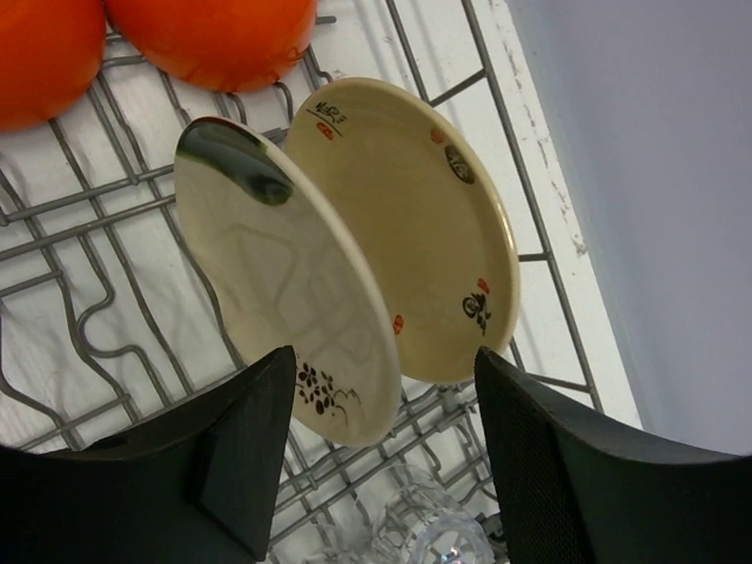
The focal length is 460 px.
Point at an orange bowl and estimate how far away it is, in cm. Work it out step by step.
Location: (228, 46)
Edge pixels: (134, 45), (307, 45)
Size in pixels = 307 − 134 = 173 px
Actual size ≈ 8.6 cm
Distance from the camera = focal length × actual size / size in pixels = 460 × 8.6 / 173 = 22.9 cm
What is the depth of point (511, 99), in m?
0.354
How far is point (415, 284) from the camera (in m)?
0.238
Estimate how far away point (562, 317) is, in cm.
37.7
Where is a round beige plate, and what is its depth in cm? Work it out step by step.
Location: (283, 263)
Edge pixels: (214, 118), (365, 444)
Size in pixels = √((365 − 214)² + (444 − 118)²) = 359 px
Actual size ≈ 14.3 cm
Distance from the camera = focal length × actual size / size in pixels = 460 × 14.3 / 359 = 18.3 cm
